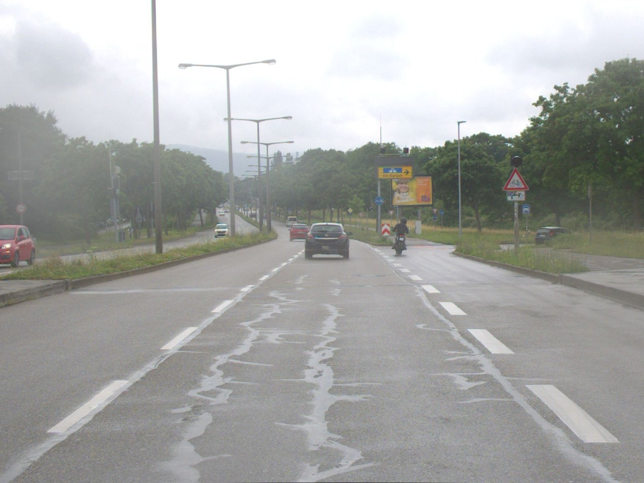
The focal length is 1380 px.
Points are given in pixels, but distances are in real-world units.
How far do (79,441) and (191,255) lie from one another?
1501 inches

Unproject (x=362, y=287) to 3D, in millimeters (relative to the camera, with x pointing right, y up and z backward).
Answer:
(821, -923, -28079)

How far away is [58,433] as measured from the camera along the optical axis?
9.57 meters

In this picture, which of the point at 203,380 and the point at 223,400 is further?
the point at 203,380

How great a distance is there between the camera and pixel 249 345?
15.7 m

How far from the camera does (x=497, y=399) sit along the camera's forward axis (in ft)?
38.2

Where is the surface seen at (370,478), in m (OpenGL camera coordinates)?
(0.27, -1.35, -7.88)

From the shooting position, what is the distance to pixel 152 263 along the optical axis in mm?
38158

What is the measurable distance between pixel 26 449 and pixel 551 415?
409 cm

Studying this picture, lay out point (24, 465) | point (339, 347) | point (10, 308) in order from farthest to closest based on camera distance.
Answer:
1. point (10, 308)
2. point (339, 347)
3. point (24, 465)

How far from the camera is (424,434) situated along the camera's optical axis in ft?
31.9

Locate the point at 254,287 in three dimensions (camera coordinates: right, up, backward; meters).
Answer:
(-1.37, -0.92, -27.78)

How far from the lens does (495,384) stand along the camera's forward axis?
41.0 feet

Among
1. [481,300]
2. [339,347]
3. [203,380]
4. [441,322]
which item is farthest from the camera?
[481,300]

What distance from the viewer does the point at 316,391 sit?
11.9m

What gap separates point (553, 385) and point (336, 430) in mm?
3395

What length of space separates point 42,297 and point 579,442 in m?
16.1

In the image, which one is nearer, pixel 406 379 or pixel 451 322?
pixel 406 379

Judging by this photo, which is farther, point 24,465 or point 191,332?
point 191,332

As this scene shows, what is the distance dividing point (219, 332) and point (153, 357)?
3.31 meters

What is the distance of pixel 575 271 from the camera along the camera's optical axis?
109ft

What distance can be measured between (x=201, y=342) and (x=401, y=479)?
8545mm

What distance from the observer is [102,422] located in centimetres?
996
